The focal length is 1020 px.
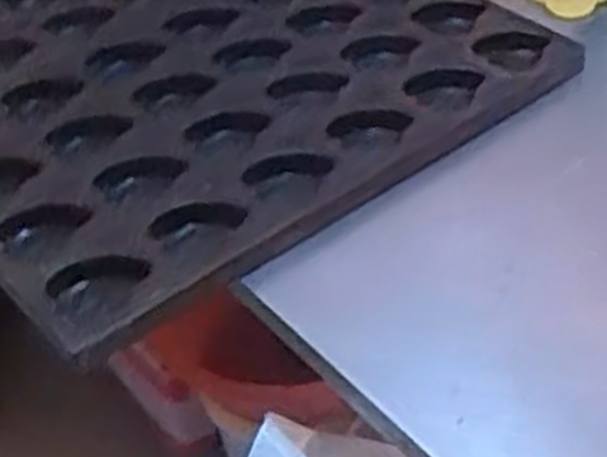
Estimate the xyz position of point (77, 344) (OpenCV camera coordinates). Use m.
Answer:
(-0.177, 0.092, 0.835)

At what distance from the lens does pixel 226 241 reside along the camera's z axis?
0.899 meters

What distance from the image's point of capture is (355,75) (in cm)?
108.9

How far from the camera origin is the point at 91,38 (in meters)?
1.226

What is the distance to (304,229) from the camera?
3.009 ft

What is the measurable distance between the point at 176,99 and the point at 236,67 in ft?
0.266

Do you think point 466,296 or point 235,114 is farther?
point 235,114

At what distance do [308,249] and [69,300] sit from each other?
0.203 meters

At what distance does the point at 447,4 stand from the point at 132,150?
0.394m

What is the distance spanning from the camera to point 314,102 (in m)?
1.072

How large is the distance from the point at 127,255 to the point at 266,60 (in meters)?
0.328

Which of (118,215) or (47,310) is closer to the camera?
(47,310)

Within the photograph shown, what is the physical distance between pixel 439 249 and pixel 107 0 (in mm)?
590

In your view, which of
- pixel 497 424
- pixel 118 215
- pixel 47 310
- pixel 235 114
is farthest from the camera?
pixel 235 114

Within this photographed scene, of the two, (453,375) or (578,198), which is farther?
(578,198)

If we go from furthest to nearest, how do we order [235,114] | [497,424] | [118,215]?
[235,114] > [118,215] > [497,424]

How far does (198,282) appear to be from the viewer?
863 mm

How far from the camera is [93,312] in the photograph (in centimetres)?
85.0

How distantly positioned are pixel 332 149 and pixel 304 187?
0.067 metres

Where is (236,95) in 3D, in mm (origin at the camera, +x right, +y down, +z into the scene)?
(-69, -139, 1082)

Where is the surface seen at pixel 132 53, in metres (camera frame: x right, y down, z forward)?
(-0.191, -0.197, 1.180)

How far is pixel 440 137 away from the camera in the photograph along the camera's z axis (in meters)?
1.004

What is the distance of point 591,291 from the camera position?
0.871 meters
